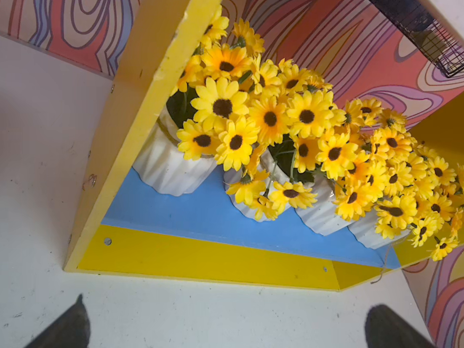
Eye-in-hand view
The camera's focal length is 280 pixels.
Would the tool's pointing direction hit within 4 cm of the blue board seen at x=200, y=215? -> Nope
Tool tip moves 10 cm along its heading. Still short of the blue board seen at x=200, y=215 afterwards? -> Yep
